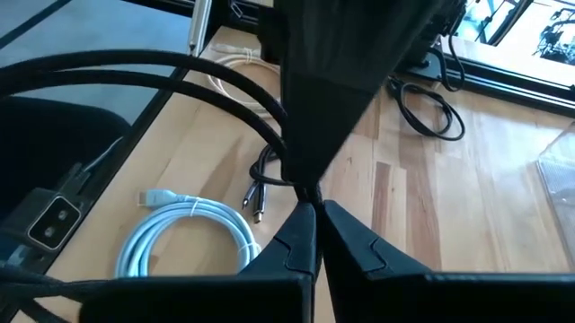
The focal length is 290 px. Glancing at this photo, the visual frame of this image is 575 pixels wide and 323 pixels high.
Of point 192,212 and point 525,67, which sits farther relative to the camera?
point 525,67

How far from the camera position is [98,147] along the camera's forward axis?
408mm

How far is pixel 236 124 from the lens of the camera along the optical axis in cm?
42.0

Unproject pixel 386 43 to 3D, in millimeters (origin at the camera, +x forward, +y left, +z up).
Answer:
(91, -29, 37)

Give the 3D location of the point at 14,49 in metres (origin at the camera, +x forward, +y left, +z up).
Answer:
(1.548, 1.495, 0.606)

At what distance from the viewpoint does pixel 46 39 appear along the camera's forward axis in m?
1.623

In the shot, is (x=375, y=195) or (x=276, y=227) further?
(x=375, y=195)

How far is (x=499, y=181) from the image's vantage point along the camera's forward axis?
16.81 inches

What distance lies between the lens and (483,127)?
1.604 feet

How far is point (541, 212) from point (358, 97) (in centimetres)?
46.0

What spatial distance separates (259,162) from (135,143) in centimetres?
16.6

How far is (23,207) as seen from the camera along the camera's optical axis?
0.259m

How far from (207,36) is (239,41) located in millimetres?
57

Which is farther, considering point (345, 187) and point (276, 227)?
point (345, 187)

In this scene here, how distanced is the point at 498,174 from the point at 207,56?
50.1cm

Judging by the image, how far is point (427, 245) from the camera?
354mm

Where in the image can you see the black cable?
(302, 190)

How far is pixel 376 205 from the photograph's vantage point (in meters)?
0.377
